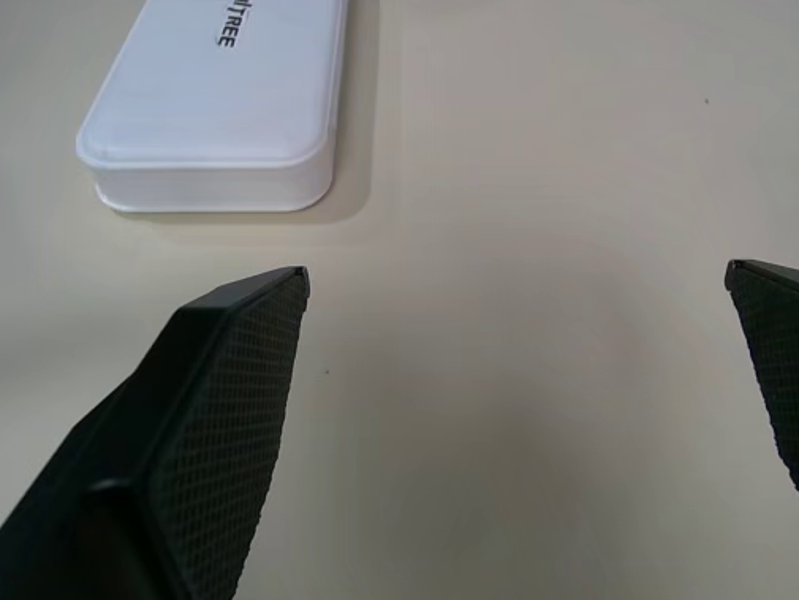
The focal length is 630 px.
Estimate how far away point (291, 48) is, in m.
0.21
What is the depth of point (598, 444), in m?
0.15
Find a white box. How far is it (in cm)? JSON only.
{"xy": [250, 121], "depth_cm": 18.9}
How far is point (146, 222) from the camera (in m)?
0.20
